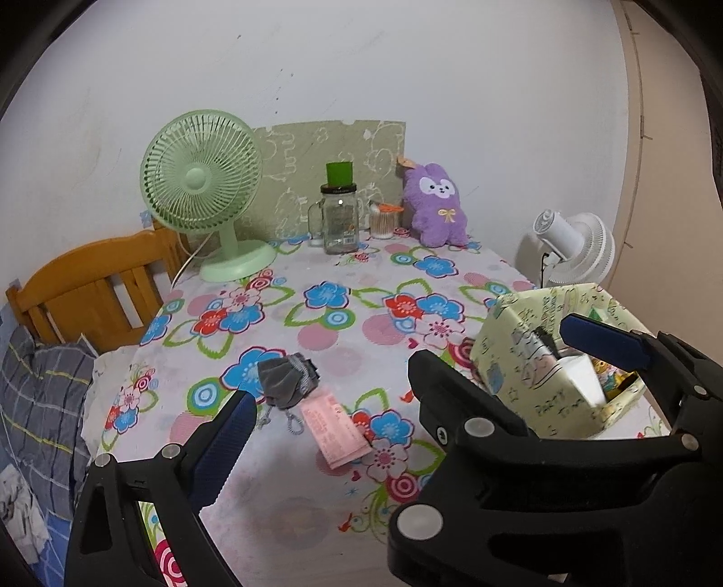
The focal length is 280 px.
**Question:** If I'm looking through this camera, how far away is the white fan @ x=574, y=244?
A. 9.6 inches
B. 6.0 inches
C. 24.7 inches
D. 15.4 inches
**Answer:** C

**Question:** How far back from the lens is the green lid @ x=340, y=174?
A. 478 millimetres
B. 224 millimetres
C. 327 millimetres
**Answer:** A

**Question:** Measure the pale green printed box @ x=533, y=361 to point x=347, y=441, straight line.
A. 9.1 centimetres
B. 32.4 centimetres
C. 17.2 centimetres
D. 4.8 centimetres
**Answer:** C

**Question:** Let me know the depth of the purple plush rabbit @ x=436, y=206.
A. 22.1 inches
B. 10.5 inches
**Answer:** A

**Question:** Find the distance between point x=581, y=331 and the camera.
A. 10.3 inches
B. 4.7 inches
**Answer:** B

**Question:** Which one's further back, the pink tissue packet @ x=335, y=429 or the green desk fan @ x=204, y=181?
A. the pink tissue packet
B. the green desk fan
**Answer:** B

